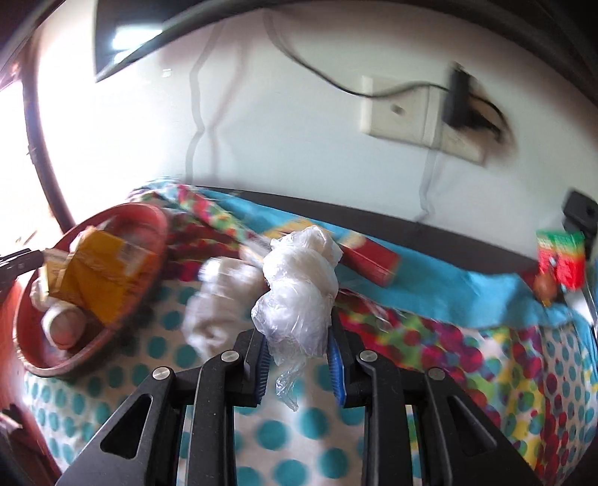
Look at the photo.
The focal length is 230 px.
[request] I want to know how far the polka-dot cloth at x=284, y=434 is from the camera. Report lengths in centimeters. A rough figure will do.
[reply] approx. 13 cm
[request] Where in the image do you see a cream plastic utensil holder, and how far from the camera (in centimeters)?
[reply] can't see any cream plastic utensil holder
